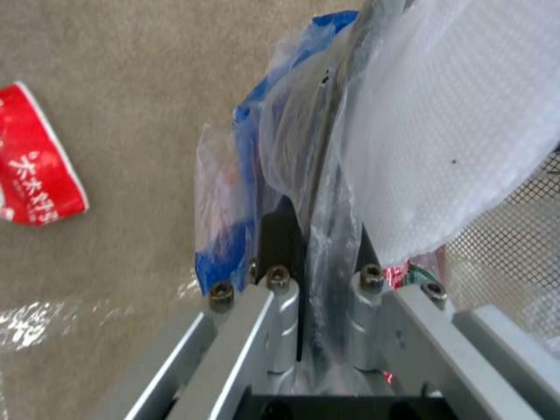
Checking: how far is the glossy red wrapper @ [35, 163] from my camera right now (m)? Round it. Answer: Roughly 0.39 metres.
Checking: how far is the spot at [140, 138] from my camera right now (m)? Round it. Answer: Roughly 0.47 metres.
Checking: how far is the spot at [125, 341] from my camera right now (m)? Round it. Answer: Roughly 0.44 metres.
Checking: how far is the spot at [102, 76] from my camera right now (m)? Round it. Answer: Roughly 0.46 metres.
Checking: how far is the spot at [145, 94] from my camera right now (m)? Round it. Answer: Roughly 0.48 metres.
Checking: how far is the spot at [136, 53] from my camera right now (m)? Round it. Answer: Roughly 0.48 metres.
